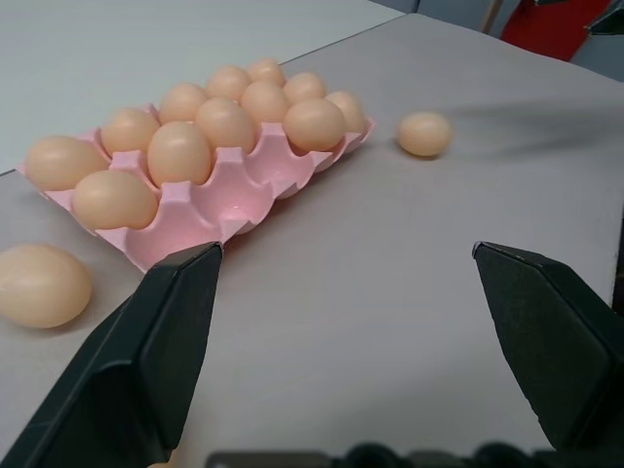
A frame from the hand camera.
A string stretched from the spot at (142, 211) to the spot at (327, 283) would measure 0.113 m.
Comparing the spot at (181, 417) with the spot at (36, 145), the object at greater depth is the spot at (36, 145).
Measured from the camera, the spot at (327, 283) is 0.231 m away.
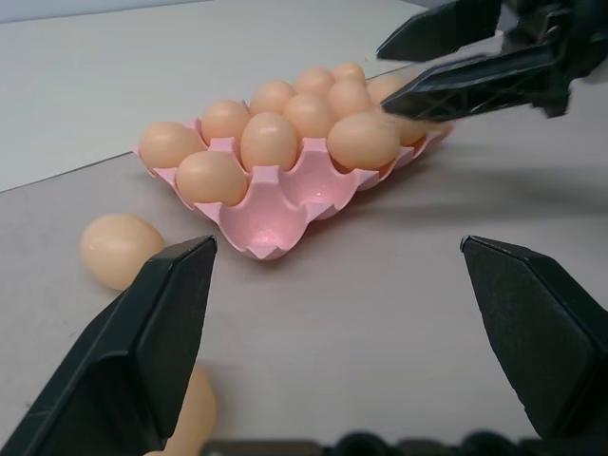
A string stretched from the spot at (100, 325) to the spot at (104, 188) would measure 0.229 m.
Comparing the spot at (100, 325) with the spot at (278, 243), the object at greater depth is the spot at (278, 243).
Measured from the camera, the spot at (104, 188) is 0.262 m away.
